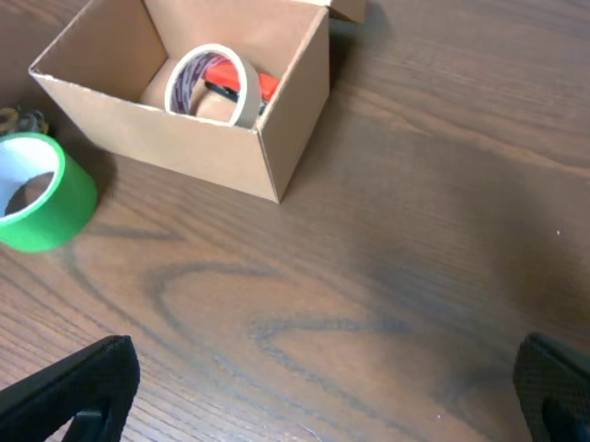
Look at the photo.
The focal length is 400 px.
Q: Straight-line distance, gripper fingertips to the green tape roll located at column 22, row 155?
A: 37.0 cm.
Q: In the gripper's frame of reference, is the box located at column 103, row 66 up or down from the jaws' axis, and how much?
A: 4.8 cm up.
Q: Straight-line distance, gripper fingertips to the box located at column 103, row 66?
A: 36.8 cm.
